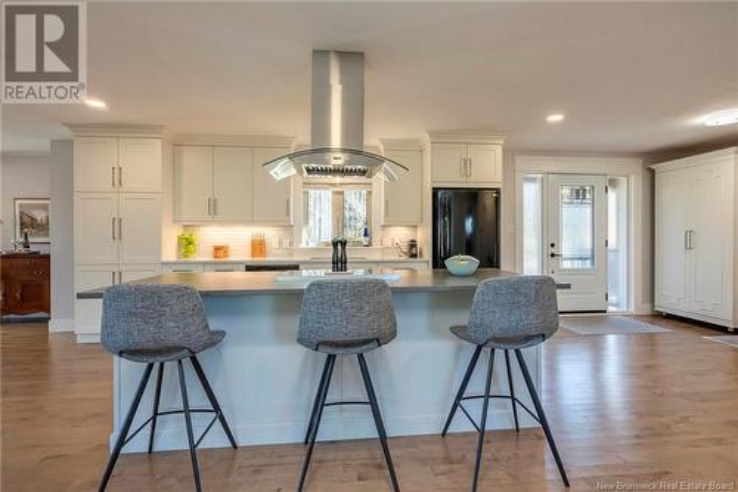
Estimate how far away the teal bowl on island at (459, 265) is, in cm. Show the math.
Edge pixels: (444, 263), (479, 263)
Physical size ≈ 22.1 cm
Size in the image = 479 - 444 = 35 px
Focal length ≈ 420 px
Depth = focal length * physical size / size in the image = 420 * 22.1 / 35 = 265.2 cm
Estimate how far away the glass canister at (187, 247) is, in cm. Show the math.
Edge pixels: (186, 231), (186, 259)
Physical size ≈ 33.2 cm
Size in the image = 259 - 231 = 28 px
Depth = focal length * physical size / size in the image = 420 * 33.2 / 28 = 498.0 cm
